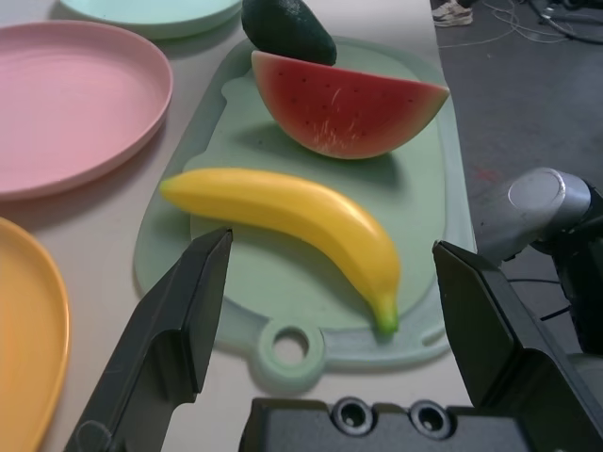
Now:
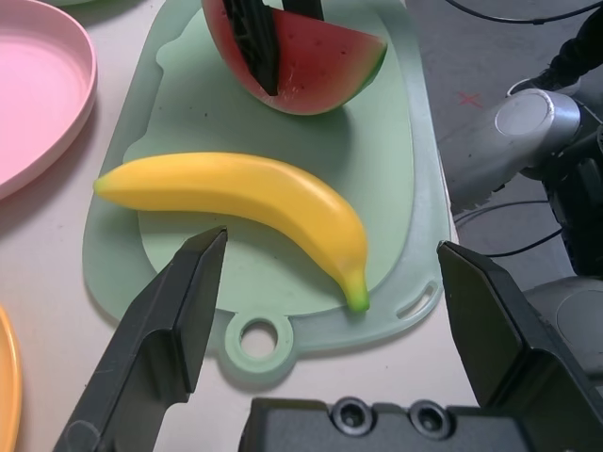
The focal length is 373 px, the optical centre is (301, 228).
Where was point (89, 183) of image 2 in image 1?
[149, 186]
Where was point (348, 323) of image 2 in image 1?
[376, 343]
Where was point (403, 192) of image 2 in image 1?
[433, 233]
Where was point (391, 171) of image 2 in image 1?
[423, 214]
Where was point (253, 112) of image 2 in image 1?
[303, 147]
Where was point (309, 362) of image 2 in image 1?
[336, 375]
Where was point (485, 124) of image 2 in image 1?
[501, 195]
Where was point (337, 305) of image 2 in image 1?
[367, 325]
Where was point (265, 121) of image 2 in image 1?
[312, 155]
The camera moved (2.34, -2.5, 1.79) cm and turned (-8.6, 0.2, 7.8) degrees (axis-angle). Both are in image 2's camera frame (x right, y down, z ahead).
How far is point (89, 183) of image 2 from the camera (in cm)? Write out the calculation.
In image 1: (149, 186)
Lens distortion: small
Corrected for the turn = (149, 186) rotated by (8.6, -0.2, -7.8) degrees = (135, 150)
Disparity in x = 135 − 89 = 46 px
Pixels from centre = 135 − 301 = -166 px
Depth = (focal length × move right − pixels from centre × move ahead) ÷ disparity = (373 × 2.34 − (-166) × 1.79) ÷ 46 = (872.82 − (-297.14)) ÷ 46 = 1169.96 ÷ 46 = 25.4 cm
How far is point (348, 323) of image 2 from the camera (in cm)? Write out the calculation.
In image 1: (376, 343)
Lens distortion: small
Corrected for the turn = (376, 343) rotated by (8.6, -0.2, -7.8) degrees = (383, 273)
Disparity in y = 273 − 323 = -50 px
Pixels from centre = 273 − 228 = 45 px
Depth = (focal length × move down − pixels from centre × move ahead) ÷ disparity = (373 × (-2.5) − 45 × 1.79) ÷ (-50) = (-932.5 − 80.55) ÷ (-50) = -1013.05 ÷ (-50) = 20.3 cm
